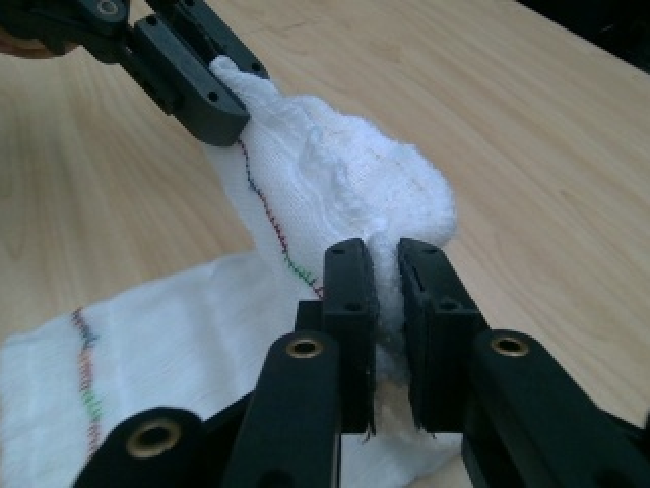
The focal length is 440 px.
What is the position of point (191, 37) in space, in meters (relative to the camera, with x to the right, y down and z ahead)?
(-0.044, -0.069, 0.149)

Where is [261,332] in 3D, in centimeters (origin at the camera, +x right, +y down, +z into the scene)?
(-2.9, 4.1, 20.7)

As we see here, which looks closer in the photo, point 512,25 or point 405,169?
point 405,169

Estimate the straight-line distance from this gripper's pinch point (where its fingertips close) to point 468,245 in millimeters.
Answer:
147

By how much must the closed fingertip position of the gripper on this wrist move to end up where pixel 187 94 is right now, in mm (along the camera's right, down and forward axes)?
(-56, -52, 25)

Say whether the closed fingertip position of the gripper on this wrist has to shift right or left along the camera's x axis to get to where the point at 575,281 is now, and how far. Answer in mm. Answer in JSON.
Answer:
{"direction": "right", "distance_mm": 120}

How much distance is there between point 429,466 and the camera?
0.17m

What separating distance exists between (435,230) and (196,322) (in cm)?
14.5

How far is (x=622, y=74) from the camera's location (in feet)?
1.19

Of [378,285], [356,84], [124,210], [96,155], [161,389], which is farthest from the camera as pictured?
[356,84]

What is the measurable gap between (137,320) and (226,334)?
4.3 centimetres

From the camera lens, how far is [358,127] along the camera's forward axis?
122mm

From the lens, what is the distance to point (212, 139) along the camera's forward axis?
13.8cm

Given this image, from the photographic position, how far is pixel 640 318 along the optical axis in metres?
0.21

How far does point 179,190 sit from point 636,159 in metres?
0.30

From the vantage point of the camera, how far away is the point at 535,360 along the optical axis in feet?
0.20

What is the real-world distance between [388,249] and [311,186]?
28 mm

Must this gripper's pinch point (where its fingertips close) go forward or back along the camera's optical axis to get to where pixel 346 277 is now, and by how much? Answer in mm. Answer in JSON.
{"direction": "back", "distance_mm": 33}

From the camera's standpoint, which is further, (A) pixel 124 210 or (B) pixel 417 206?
(A) pixel 124 210

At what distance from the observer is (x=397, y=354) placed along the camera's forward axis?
9.3cm

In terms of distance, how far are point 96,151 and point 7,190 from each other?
2.09 inches

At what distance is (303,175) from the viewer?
0.378 ft

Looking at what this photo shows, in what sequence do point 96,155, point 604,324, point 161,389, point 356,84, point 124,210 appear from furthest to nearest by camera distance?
point 356,84, point 96,155, point 124,210, point 604,324, point 161,389

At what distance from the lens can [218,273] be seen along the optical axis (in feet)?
0.75

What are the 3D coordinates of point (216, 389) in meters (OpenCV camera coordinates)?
(-0.046, 0.062, 0.190)

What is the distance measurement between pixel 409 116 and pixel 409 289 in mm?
254

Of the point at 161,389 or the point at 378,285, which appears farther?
the point at 161,389
